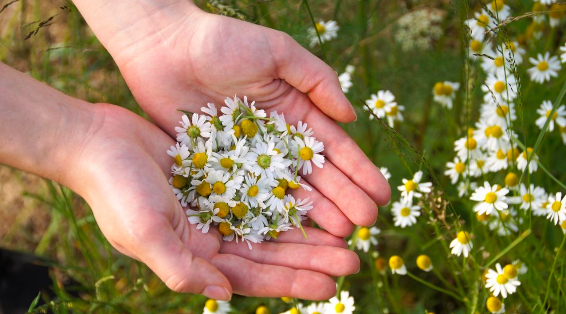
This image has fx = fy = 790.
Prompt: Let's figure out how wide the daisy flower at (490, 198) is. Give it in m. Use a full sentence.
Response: The daisy flower at (490, 198) has a width of 0.023 m.

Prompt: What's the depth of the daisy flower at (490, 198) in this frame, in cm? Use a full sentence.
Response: The daisy flower at (490, 198) sits 46.7 cm from the camera.

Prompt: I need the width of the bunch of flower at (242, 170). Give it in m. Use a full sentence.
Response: A grasp on the bunch of flower at (242, 170) requires a jaw opening of about 0.094 m.

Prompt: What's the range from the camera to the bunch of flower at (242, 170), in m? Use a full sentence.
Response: The estimated depth of the bunch of flower at (242, 170) from the camera is 0.497 m.

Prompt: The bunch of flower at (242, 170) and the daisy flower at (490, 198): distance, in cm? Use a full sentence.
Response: Between the bunch of flower at (242, 170) and the daisy flower at (490, 198), the distance is 15.1 cm.

